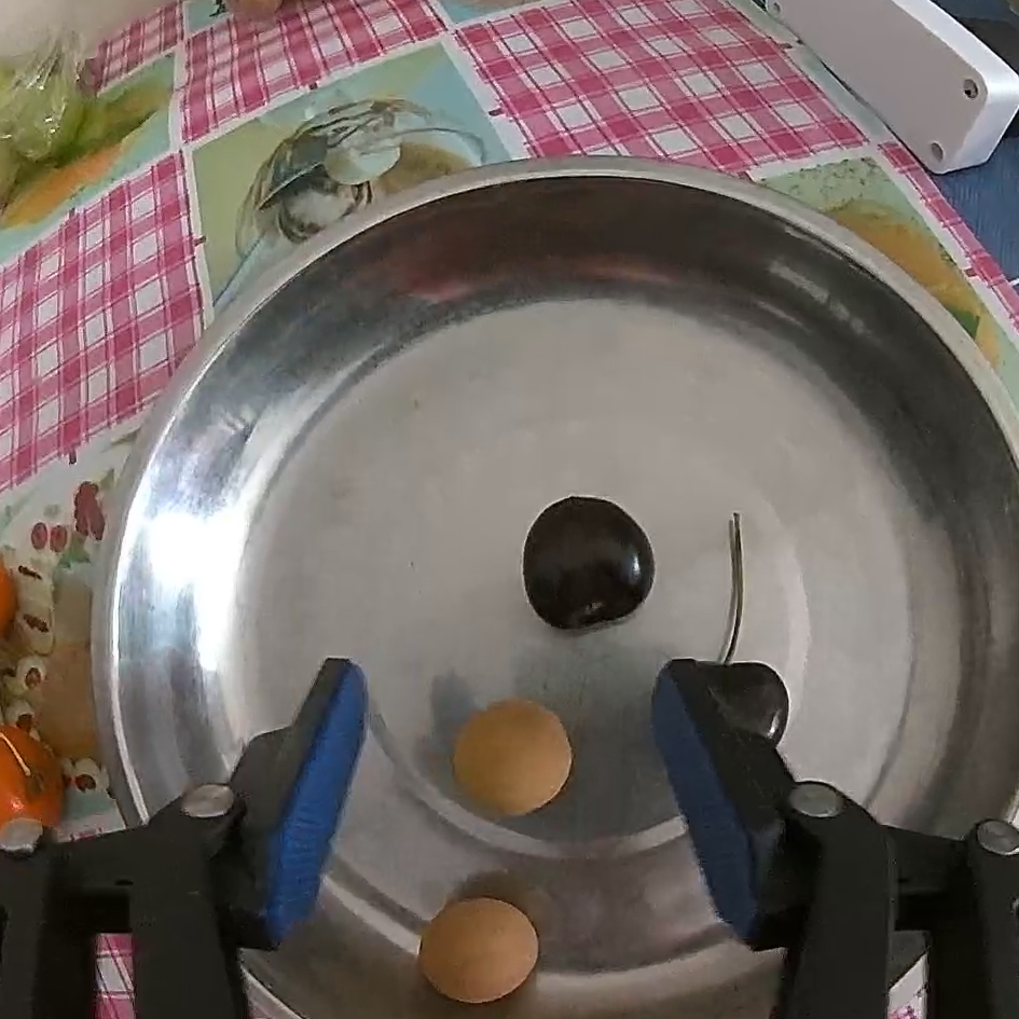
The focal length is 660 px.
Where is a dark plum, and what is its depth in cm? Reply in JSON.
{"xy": [587, 560], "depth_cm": 13.7}
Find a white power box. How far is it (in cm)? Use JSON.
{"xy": [892, 51], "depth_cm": 16.5}
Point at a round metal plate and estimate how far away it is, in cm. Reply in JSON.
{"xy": [401, 326], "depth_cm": 17.7}
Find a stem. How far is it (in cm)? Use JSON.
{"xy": [737, 588], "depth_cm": 15.4}
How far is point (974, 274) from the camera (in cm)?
16.7
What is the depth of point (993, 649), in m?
0.12
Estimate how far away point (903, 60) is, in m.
0.16
